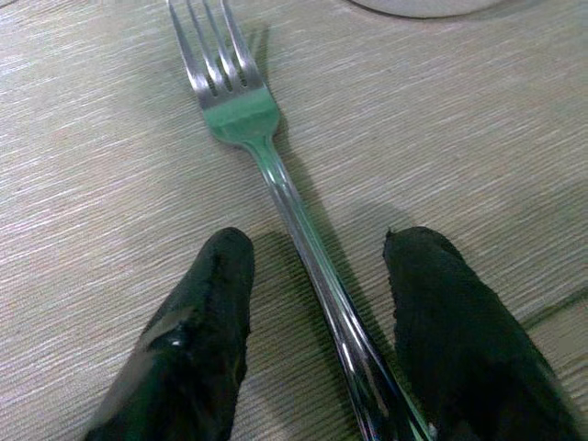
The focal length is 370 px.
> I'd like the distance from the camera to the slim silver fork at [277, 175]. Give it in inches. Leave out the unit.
4.4
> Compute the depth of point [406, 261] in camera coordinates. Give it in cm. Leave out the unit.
9.1
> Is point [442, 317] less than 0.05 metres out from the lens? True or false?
False.
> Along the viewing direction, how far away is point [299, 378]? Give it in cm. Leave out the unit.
9.3
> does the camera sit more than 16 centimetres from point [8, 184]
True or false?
False.
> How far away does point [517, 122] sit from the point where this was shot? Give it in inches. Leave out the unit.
4.9
